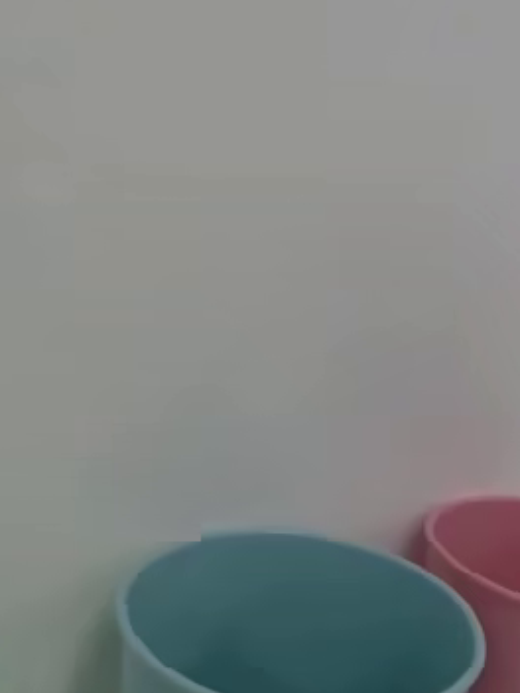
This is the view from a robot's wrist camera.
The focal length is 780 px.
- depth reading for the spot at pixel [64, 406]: 0.36 m
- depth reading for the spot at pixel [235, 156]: 0.38 m
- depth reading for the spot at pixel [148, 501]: 0.39 m
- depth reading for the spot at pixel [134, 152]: 0.35 m
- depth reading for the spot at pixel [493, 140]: 0.45 m
